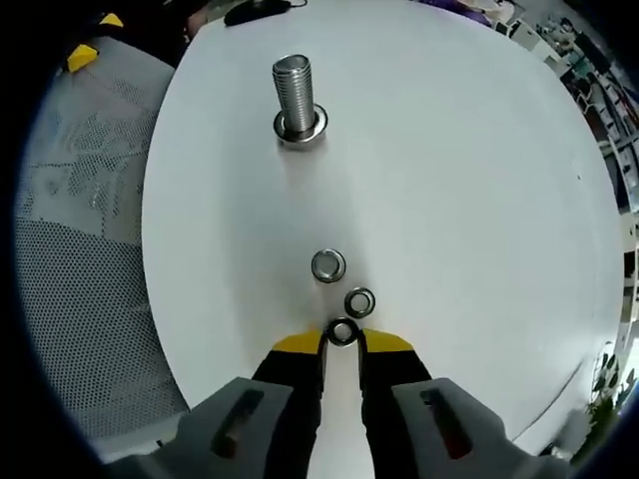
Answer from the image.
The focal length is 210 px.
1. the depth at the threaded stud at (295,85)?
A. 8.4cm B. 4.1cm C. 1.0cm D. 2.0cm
A
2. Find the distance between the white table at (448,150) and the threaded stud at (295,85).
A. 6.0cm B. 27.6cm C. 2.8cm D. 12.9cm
D
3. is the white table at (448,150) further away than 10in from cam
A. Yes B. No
B
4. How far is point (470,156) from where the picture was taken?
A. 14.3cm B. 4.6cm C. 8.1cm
A
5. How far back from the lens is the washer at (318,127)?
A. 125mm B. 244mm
A
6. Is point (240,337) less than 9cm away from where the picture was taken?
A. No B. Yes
A
